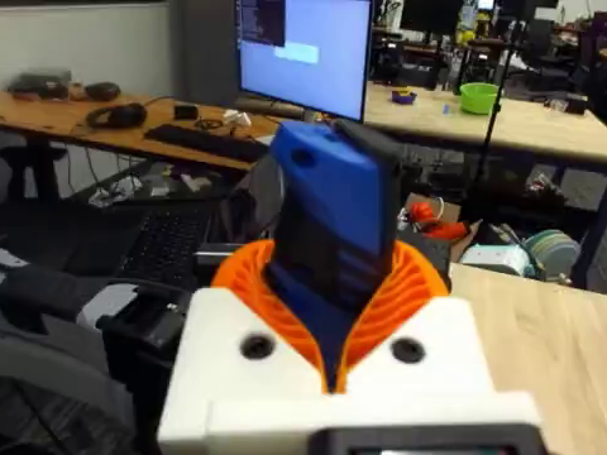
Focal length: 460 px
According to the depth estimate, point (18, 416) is 1.58 meters from the camera.
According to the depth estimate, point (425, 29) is 4.82 meters from the camera.
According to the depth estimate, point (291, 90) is 1.64 meters from the camera.
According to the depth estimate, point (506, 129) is 2.24 meters from the camera.
